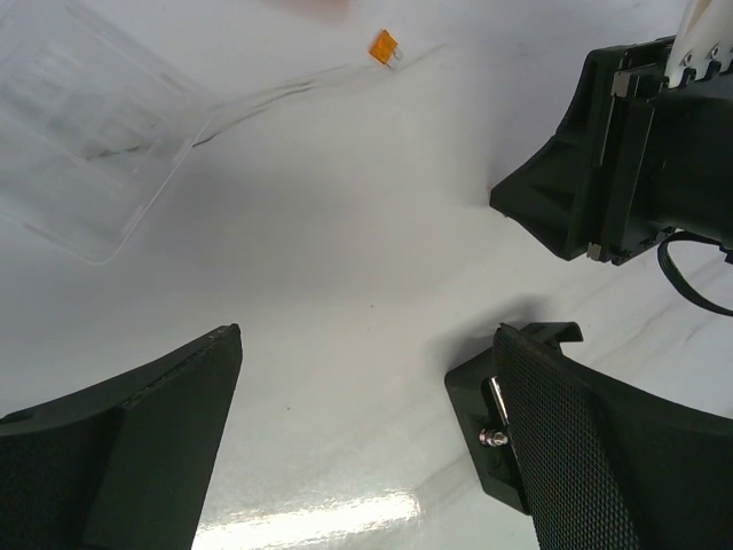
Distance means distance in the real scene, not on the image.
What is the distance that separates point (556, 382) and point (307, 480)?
17.1cm

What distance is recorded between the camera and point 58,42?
199mm

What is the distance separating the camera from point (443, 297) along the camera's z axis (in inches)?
10.81

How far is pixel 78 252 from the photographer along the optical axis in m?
0.196

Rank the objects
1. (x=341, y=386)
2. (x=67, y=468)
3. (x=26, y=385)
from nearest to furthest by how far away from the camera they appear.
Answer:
(x=67, y=468), (x=26, y=385), (x=341, y=386)

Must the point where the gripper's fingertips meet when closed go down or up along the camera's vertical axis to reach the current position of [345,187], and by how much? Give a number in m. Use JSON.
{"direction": "up", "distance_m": 0.068}

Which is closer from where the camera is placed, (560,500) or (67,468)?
(67,468)

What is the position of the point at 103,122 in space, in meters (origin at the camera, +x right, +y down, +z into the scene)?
(-0.121, -0.071, 0.204)

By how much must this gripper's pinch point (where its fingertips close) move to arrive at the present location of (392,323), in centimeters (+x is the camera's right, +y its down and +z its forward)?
(2.1, 0.9, 10.8)

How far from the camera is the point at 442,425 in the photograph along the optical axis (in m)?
0.266

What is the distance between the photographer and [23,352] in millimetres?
184

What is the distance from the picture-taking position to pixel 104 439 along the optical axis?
2.89 inches

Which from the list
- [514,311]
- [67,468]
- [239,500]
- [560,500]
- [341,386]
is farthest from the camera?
[514,311]

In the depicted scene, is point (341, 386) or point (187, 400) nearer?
point (187, 400)

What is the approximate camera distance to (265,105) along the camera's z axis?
237 mm

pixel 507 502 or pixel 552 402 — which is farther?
pixel 507 502

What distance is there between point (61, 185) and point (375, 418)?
0.625 feet

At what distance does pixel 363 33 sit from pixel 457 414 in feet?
0.769

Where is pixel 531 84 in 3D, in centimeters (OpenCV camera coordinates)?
(12.1, -14.0, 32.5)

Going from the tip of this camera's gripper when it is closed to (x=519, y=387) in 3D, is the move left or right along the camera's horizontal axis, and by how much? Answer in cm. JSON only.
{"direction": "right", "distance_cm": 4.8}

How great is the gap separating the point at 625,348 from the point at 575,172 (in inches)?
7.13

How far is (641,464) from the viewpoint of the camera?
0.067 meters

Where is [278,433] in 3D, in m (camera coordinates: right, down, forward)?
(-0.044, 0.079, 0.225)

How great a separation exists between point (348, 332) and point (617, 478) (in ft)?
0.590

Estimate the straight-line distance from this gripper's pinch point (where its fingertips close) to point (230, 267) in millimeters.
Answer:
98

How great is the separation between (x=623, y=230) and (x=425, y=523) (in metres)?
0.190

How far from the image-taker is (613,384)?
9.4 cm
